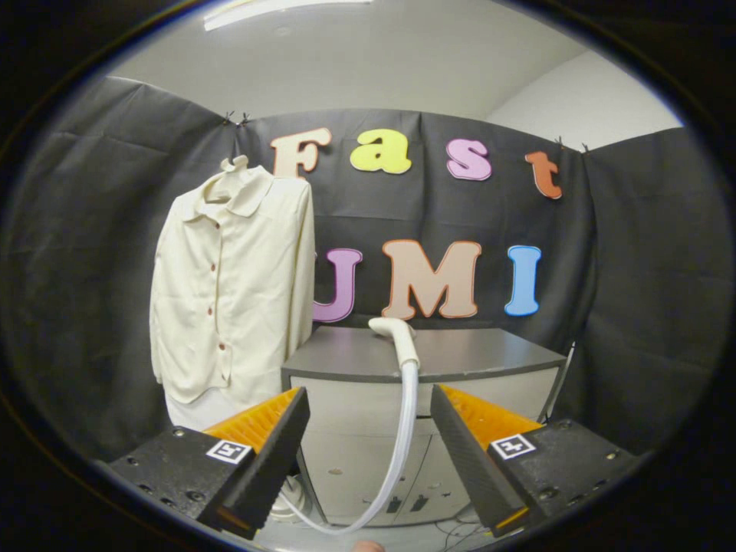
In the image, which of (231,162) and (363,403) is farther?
(231,162)

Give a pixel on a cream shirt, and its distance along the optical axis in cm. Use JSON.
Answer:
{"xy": [231, 283], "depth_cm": 44.1}

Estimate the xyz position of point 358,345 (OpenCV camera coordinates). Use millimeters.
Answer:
(-21, 170, 512)

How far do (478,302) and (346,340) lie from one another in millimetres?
508

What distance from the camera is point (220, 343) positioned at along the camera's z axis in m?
0.426

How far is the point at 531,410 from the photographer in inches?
12.89

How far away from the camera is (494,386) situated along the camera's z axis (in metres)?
0.334

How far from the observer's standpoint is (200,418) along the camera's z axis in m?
0.385

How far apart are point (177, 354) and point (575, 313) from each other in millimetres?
1384

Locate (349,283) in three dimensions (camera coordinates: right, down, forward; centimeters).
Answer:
(-6.0, 2.8, 82.8)

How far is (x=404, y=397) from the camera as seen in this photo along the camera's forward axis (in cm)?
30.4

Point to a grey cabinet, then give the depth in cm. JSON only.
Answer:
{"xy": [492, 356], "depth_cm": 41.0}

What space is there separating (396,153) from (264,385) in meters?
0.930

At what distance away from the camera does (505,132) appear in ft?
2.623

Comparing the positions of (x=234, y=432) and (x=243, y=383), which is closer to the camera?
(x=234, y=432)

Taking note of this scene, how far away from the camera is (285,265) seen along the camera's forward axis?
0.450 meters

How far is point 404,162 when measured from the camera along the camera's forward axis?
81.9cm

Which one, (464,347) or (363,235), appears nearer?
(464,347)

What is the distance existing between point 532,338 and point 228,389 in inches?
39.72
